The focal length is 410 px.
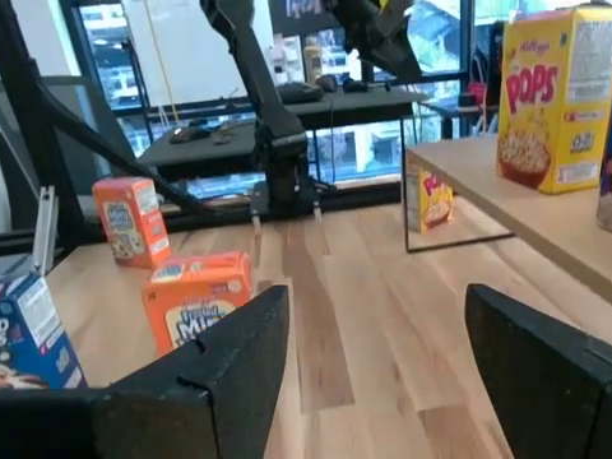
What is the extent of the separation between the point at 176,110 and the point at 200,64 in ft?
1.309

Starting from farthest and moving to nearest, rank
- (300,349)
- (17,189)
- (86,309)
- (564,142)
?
(17,189) → (86,309) → (300,349) → (564,142)

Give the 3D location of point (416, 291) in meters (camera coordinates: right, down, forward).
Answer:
(0.128, 0.072, 0.469)

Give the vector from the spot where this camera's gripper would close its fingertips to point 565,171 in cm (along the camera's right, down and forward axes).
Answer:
(16.7, -6.1, 17.4)

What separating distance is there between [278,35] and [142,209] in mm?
1067

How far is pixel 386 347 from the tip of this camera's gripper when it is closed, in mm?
299

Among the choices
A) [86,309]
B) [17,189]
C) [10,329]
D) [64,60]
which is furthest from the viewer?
[64,60]

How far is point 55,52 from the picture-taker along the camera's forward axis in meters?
3.134

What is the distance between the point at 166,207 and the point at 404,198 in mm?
464

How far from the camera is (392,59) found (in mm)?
525

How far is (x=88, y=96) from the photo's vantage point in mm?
1612

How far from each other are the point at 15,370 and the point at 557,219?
15.77 inches

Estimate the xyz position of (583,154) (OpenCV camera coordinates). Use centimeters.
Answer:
(19.9, -5.4, 27.8)

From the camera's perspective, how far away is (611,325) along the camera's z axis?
36.4 cm

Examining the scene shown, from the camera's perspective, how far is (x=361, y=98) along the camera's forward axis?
1202 millimetres

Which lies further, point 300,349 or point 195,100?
point 195,100

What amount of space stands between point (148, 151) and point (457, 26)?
10.411 feet

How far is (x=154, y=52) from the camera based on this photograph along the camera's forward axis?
3.102 metres

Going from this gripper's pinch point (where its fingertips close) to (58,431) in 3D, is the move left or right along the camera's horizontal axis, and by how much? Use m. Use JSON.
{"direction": "left", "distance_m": 0.043}

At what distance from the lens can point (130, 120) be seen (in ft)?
11.723

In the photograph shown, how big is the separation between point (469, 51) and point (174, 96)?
2480 millimetres

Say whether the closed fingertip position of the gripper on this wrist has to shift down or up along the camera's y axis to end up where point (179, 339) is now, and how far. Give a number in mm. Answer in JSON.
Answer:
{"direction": "down", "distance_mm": 63}

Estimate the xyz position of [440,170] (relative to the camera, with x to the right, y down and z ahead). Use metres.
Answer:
(0.130, -0.057, 0.388)

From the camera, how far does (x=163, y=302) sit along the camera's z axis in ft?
0.996

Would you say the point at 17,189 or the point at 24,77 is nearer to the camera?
the point at 24,77

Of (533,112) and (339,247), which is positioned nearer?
(533,112)

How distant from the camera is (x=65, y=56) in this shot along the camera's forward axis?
124.34 inches
